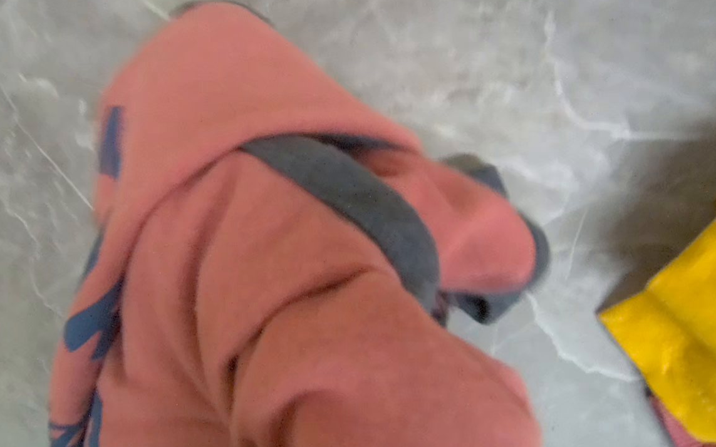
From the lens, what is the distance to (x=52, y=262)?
0.19 metres

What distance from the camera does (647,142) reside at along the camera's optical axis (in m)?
0.23

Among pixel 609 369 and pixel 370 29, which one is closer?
pixel 609 369

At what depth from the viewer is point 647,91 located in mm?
232

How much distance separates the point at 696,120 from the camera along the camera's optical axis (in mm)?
232

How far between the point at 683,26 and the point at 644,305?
14.0cm

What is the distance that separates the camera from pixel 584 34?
23.6cm

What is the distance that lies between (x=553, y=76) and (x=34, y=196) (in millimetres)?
275

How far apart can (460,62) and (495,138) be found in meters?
0.04

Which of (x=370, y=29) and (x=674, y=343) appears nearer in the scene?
(x=674, y=343)

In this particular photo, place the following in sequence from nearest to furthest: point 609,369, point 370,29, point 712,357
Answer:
1. point 712,357
2. point 609,369
3. point 370,29

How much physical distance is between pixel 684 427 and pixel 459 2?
20.9cm

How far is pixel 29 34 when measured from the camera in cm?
21.3

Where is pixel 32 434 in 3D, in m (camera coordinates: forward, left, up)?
(0.181, 0.154, -0.094)

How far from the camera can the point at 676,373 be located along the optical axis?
0.20 metres

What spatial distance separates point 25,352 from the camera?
186mm

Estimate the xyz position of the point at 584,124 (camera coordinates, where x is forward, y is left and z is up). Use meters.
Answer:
(0.227, -0.109, 0.046)
